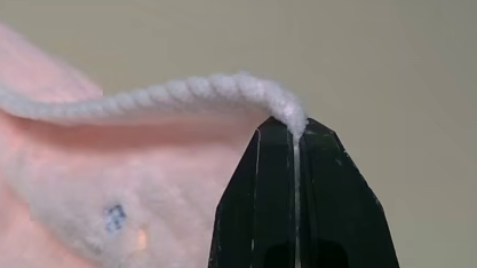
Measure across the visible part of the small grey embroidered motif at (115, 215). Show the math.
Actual size ≈ 1.2 cm
Endpoints: (115, 204), (115, 233)
Size in pixels = 233 - 204 = 29 px
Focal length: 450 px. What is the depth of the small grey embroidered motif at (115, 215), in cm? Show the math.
Distance from the camera = focal length × actual size / size in pixels = 450 × 1.2 / 29 = 18.6 cm
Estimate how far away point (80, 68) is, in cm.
31.5
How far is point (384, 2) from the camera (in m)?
0.551
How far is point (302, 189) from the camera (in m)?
0.094
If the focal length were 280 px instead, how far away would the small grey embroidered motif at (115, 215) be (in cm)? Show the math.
Distance from the camera = focal length × actual size / size in pixels = 280 × 1.2 / 29 = 11.6 cm
